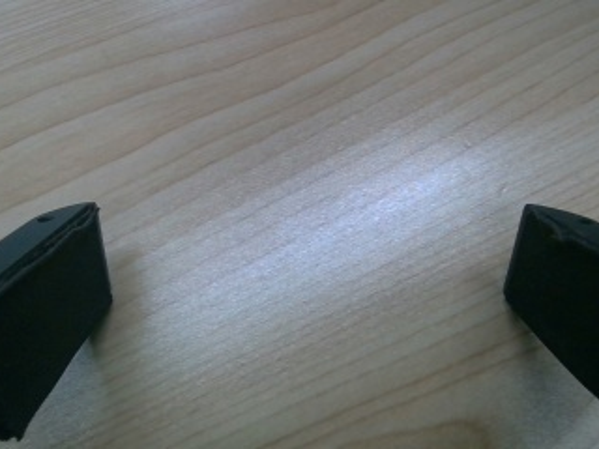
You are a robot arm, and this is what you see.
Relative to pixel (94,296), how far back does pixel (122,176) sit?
28 mm

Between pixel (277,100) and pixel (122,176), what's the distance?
49 mm

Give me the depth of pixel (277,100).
119 mm

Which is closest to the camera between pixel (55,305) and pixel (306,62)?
pixel (55,305)

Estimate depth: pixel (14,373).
57 mm

